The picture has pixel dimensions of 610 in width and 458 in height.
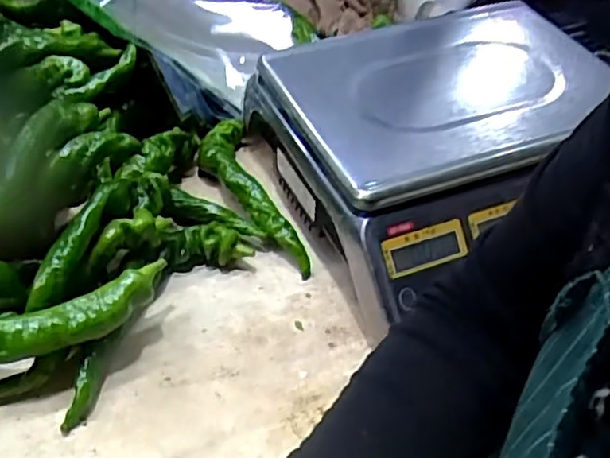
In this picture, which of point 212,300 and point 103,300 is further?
point 212,300

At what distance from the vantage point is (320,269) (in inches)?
23.83

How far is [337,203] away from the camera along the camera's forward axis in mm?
535

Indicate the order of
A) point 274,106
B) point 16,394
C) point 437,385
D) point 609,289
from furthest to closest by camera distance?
point 274,106 → point 16,394 → point 437,385 → point 609,289

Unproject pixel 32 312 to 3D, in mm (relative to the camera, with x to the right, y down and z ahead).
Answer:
(-213, 65, 474)

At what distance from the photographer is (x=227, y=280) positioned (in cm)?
59.0

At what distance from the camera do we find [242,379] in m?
0.516

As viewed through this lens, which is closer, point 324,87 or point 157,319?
point 157,319

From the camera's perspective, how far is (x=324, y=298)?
0.582 metres

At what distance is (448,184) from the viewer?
53.7cm

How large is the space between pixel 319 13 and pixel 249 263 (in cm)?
41.7

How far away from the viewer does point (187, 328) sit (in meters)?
0.544

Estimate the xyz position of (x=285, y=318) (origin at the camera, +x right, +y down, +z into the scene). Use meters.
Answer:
(-0.019, 0.082, 0.566)

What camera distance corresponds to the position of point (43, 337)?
0.458 m

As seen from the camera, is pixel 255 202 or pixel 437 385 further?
pixel 255 202

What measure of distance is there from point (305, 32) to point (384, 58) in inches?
9.68

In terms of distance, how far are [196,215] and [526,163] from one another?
0.301m

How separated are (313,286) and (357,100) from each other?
0.177 metres

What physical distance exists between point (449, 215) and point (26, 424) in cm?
38.1

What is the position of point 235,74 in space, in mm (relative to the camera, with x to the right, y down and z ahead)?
(-96, -204, 854)

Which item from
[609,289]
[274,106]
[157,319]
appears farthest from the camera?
[274,106]

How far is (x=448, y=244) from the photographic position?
1.767 ft

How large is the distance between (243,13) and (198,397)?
62.5 cm
